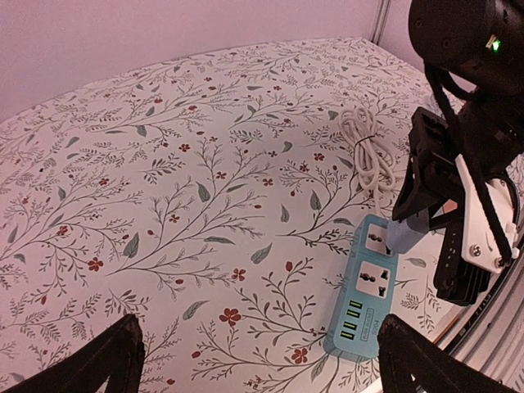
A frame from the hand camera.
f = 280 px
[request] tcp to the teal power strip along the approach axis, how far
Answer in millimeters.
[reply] Still 106 millimetres.
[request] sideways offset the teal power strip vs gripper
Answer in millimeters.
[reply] Close to 96 millimetres right.
